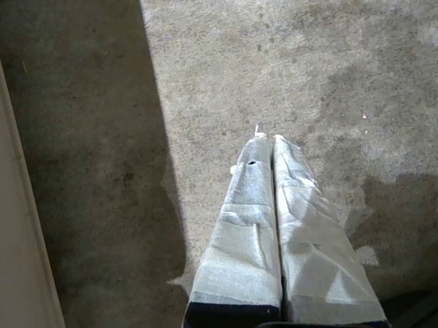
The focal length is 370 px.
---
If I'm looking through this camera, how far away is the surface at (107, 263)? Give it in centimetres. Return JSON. {"result_cm": 57.6}
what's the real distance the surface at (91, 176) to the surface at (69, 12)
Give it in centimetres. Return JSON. {"result_cm": 24.0}
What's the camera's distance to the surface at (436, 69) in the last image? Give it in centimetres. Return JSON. {"result_cm": 50.3}
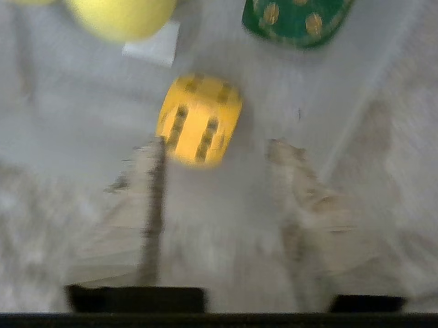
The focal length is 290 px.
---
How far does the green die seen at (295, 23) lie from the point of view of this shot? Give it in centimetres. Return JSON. {"result_cm": 16.3}
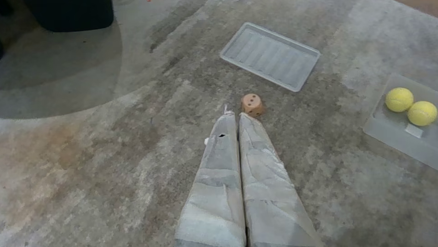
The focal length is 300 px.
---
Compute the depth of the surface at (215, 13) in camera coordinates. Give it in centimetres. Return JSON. {"result_cm": 106.3}
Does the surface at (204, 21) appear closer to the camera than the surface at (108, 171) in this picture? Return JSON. {"result": false}
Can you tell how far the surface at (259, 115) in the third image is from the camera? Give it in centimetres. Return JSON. {"result_cm": 83.1}
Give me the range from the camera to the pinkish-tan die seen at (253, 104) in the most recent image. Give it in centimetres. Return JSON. {"result_cm": 80.3}
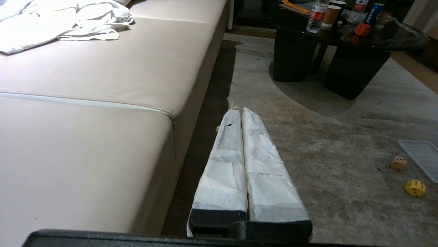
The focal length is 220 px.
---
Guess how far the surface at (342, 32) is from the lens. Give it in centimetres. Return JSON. {"result_cm": 117.4}
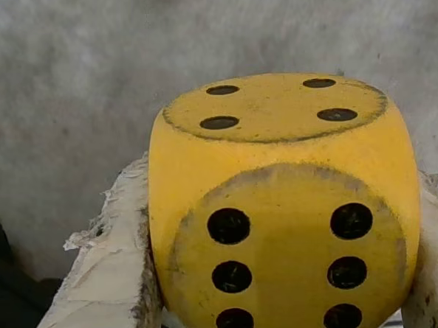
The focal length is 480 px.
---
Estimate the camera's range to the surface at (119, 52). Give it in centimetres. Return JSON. {"result_cm": 51.2}
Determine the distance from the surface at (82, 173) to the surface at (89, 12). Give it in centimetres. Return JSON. {"result_cm": 17.2}
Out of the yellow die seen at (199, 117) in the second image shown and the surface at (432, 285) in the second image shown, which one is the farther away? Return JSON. {"result": "surface at (432, 285) in the second image shown"}
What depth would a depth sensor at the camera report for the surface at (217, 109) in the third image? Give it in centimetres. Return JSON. {"result_cm": 84.5}
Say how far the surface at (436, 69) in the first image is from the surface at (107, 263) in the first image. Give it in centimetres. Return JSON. {"result_cm": 56.3}
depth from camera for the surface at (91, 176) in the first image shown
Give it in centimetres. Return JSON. {"result_cm": 56.2}
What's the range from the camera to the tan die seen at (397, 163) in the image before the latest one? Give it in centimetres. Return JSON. {"result_cm": 100.4}
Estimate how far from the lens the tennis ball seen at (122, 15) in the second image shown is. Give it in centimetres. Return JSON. {"result_cm": 16.9}
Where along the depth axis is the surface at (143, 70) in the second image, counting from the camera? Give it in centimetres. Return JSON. {"result_cm": 24.0}
